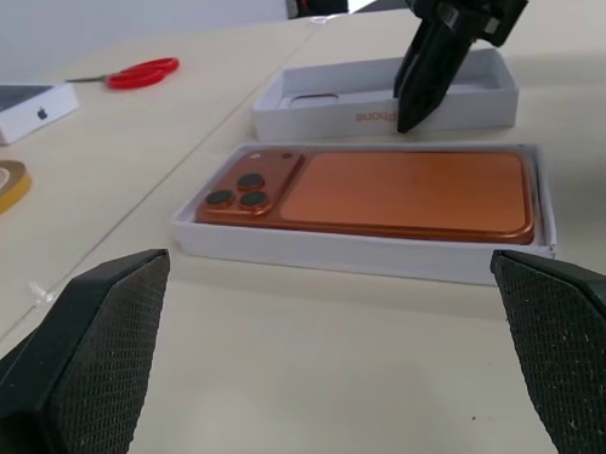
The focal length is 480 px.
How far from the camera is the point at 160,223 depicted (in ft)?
0.92

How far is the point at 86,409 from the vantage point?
0.06 m

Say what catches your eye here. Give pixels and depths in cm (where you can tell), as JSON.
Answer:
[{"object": "small white box", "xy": [6, 111], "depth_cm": 43.7}, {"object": "lid", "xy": [384, 98]}]

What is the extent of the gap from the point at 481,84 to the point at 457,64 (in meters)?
0.10

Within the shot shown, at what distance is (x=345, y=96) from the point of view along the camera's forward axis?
1.262 ft

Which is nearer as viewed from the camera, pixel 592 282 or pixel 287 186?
pixel 592 282

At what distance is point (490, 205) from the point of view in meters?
0.21

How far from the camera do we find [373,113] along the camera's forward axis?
326 millimetres

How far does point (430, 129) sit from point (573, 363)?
273 mm

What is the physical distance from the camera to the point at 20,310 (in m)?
0.23

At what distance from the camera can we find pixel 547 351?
0.08 meters

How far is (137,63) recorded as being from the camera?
642 millimetres

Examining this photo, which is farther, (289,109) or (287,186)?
(289,109)

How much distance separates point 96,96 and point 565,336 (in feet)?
1.83

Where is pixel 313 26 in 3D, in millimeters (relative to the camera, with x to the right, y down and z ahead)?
(15, -279, 658)

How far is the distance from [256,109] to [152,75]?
0.26 meters

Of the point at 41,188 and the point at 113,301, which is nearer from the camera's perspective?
the point at 113,301

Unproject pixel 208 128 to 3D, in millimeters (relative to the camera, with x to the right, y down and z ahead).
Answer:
(-79, -83, 398)
